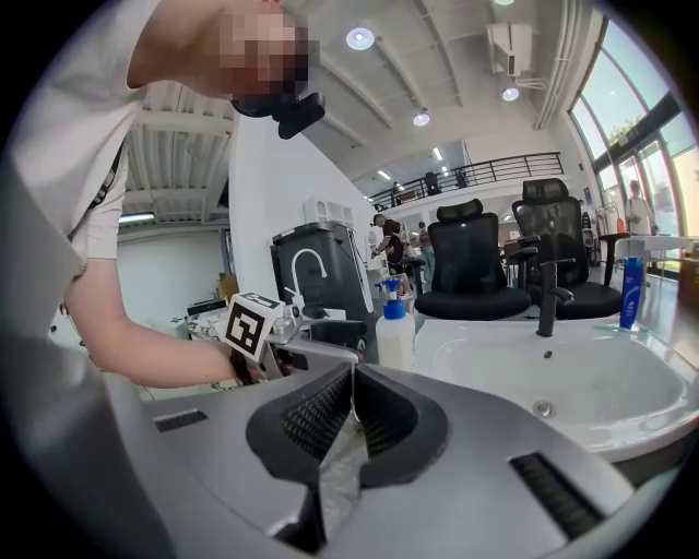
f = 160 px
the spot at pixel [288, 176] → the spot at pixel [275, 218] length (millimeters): 796
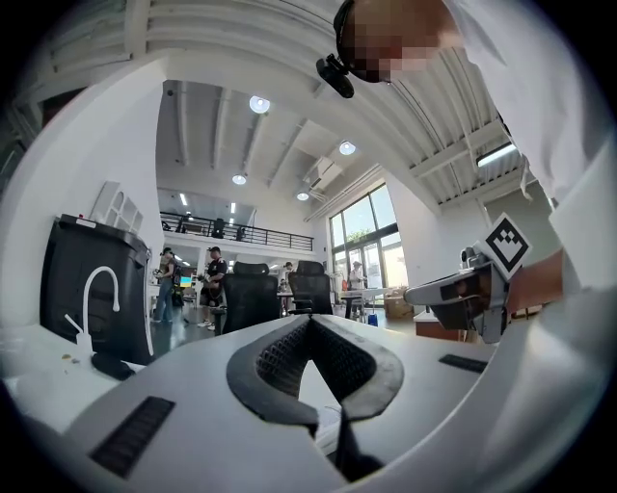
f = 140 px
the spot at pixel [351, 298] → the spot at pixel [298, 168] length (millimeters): 6194
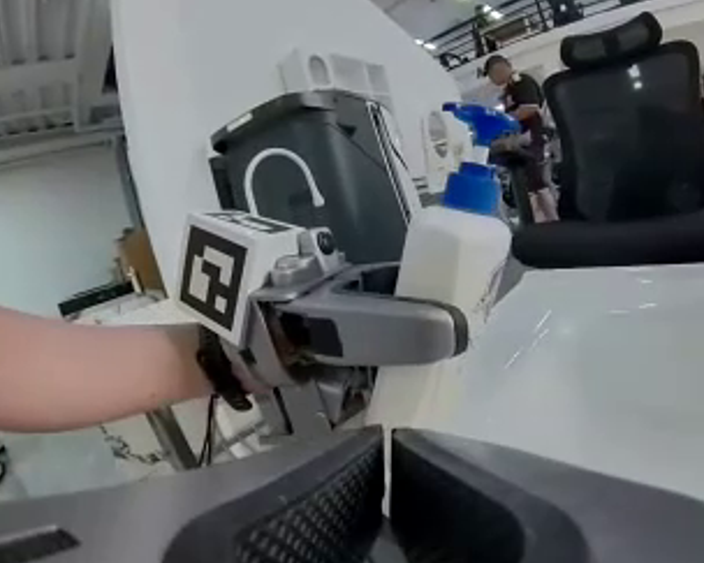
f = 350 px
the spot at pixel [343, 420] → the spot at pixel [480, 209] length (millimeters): 163
